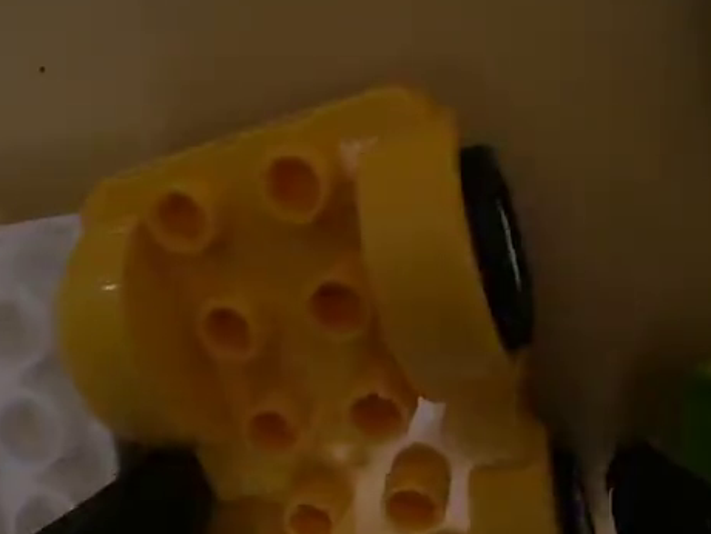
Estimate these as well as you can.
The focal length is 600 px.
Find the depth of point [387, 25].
The distance between the lens and point [387, 25] is 8.7 centimetres.
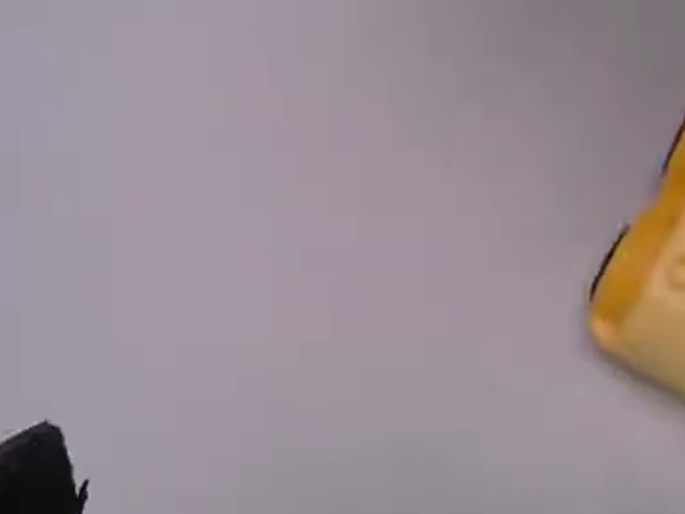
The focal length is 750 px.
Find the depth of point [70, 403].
The distance between the lens and point [70, 403] is 27.8 centimetres.
